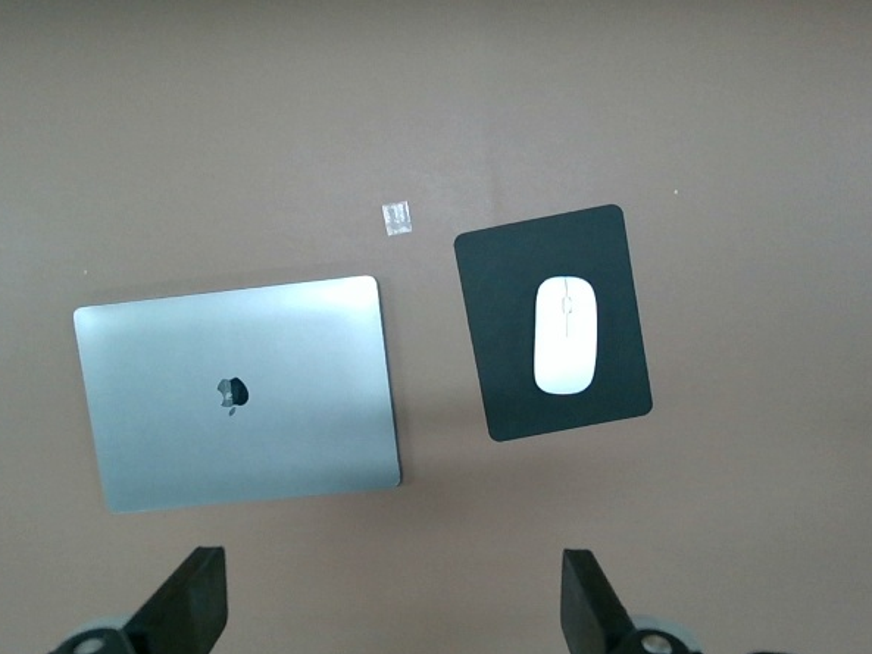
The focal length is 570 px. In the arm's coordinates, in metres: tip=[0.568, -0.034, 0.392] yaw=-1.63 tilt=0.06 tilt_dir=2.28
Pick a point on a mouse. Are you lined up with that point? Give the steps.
Mouse: pixel (565, 304)
Going straight down, the gripper lands at: (439, 357)
Gap right in the picture ≈ 0.122 m
Gap up in the picture ≈ 0.049 m
Picture right, in the arm's axes = (cos(yaw), sin(yaw)) = (cos(-1.63), sin(-1.63)) = (-0.059, -0.998)
Picture up, in the arm's axes = (-sin(yaw), cos(yaw)) = (0.998, -0.059)
Move = gap right × picture right + gap up × picture up = 0.122 × (-0.059, -0.998) + 0.049 × (0.998, -0.059) = (0.042, -0.125) m
New position = tip + move = (0.568, -0.034) + (0.042, -0.125) = (0.610, -0.159) m
Distance to move = √(0.042² + (-0.125)²) = 0.132 m
Lined up (within 0.02 m)? 0.132 ≥ 0.02, so no
